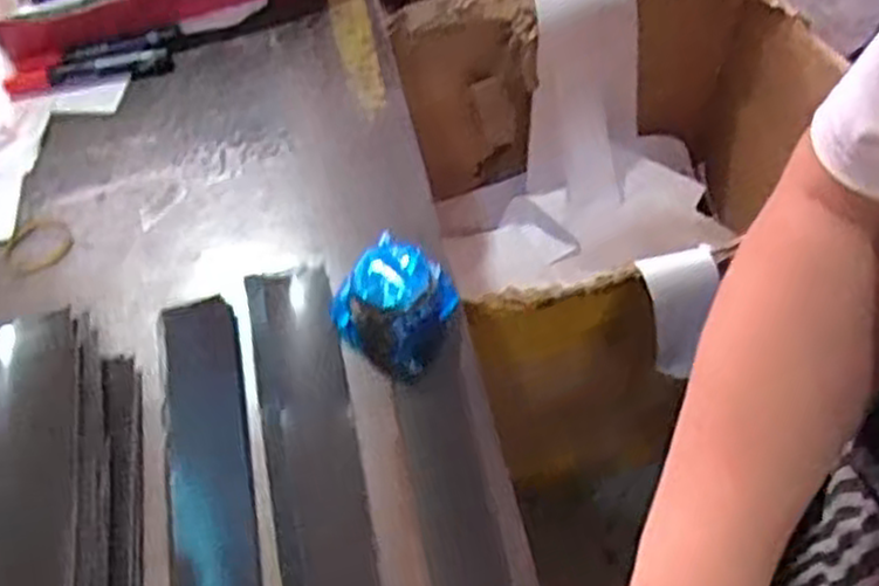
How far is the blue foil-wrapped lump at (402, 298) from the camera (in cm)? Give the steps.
Opposite edges: (348, 273), (442, 346)
Real size: about 7.8 cm
Size in pixels = sqrt((442 - 348)^2 + (346 - 273)^2) = 119 px
Focal length: about 900 px
Distance from the camera = focal length * real size / size in pixels = 900 * 7.8 / 119 = 59.0 cm
